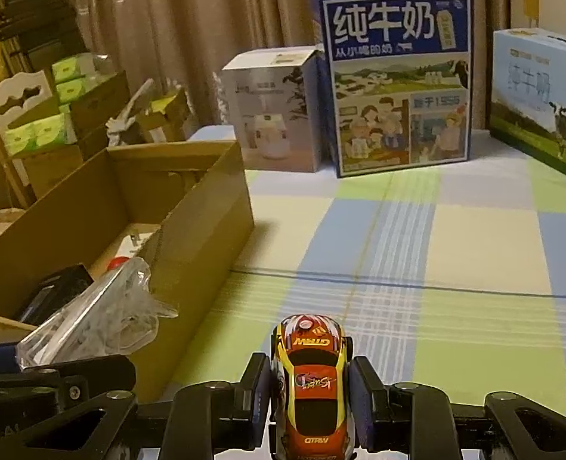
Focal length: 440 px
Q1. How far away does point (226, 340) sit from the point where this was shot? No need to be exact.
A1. around 44 centimeters

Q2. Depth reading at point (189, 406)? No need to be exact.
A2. around 8 centimeters

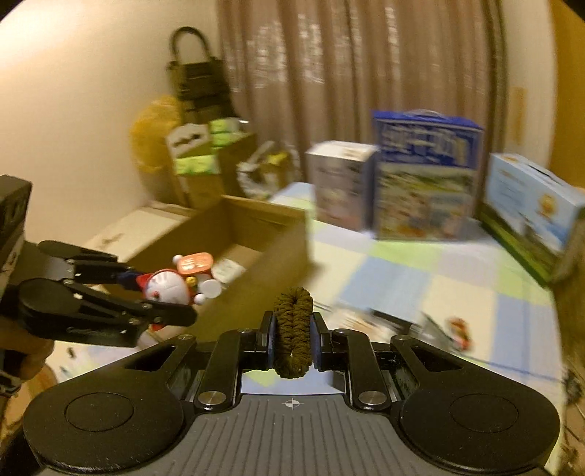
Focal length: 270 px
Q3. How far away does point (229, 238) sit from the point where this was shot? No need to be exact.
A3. around 63 centimeters

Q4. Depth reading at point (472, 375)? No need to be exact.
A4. around 6 centimeters

